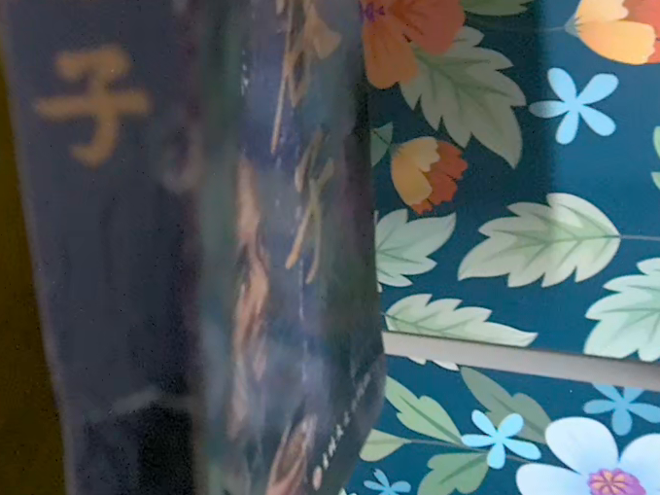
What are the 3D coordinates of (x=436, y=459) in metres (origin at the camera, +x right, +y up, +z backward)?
(0.055, -0.114, -0.444)

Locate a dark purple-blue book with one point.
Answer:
(99, 90)

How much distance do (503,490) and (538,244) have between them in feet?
0.51

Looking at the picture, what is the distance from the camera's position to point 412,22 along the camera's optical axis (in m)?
0.32

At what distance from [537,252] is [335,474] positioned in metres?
0.21

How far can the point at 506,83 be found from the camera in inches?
12.68

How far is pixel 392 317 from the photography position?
0.40 metres

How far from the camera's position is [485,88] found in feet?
1.07

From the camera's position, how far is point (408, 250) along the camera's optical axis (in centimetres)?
37.7

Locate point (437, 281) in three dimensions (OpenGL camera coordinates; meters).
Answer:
(0.051, -0.014, -0.382)

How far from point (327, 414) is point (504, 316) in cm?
23.0

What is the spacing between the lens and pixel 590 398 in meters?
0.40

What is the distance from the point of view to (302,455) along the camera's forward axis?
15.8cm

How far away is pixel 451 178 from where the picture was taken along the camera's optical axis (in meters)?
0.35
